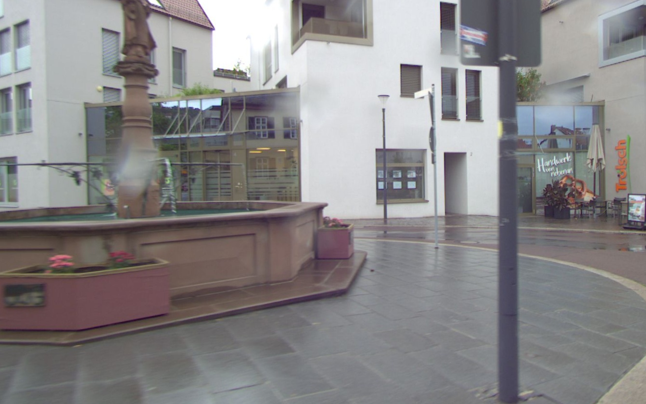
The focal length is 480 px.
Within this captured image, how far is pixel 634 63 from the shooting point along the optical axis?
20.9 m

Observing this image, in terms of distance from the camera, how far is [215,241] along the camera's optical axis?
608cm

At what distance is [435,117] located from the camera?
69.0ft

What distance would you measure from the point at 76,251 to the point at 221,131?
56.0 feet

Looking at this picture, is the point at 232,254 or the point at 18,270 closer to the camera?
the point at 18,270

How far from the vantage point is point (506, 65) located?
310cm

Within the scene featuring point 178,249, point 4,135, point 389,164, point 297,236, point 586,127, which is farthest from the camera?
point 4,135

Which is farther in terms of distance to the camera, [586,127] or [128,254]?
[586,127]

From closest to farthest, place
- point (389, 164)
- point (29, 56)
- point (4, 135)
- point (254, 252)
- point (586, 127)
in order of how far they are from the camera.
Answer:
point (254, 252) < point (389, 164) < point (586, 127) < point (29, 56) < point (4, 135)

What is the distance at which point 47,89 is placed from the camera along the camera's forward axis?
2330cm

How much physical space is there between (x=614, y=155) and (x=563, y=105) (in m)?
3.37

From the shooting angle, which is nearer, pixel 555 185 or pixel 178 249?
pixel 178 249

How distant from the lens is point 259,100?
21.1 meters

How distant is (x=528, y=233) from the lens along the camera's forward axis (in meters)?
13.9

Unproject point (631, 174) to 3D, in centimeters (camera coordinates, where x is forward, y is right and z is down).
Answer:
(2123, 1448, -123)

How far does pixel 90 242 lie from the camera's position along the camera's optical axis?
5261 millimetres

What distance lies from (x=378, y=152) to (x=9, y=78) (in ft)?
62.7

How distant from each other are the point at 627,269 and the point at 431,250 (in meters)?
13.3

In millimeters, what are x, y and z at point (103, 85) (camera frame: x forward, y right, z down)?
(25260, -11159, -5756)

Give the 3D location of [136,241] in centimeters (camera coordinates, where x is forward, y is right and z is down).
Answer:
(555, -206, 42)

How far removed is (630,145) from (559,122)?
335cm

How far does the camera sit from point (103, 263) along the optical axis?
17.2 ft

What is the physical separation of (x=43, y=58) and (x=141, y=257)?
22.0 metres
